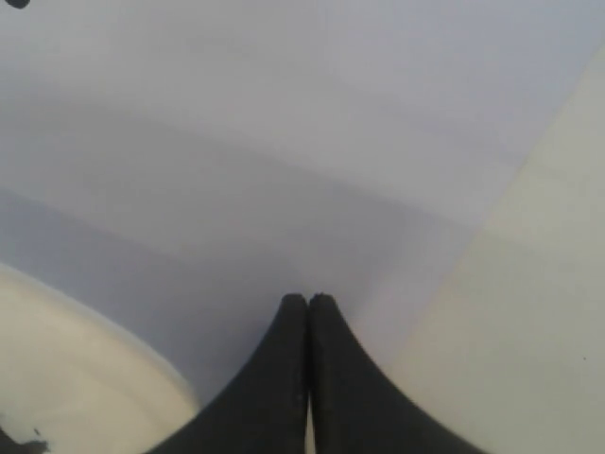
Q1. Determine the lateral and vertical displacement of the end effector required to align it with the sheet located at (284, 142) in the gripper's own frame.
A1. 7 mm to the left, then 40 mm up.

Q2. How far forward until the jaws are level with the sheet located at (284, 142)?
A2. 39 mm.

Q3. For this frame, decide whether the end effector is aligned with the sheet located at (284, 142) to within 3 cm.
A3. No.

